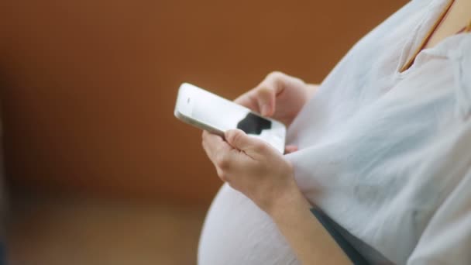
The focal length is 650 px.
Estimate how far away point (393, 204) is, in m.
0.502
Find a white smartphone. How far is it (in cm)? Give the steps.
Location: (225, 116)
Opposite edges: (177, 98), (285, 137)
Size in pixels = √((285 − 177)² + (137 − 98)²) = 115 px
True size ≈ 11.6 cm
Depth = focal length × true size ÷ size in pixels = 650 × 11.6 ÷ 115 = 65.6 cm
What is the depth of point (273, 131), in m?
0.670
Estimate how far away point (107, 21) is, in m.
0.889
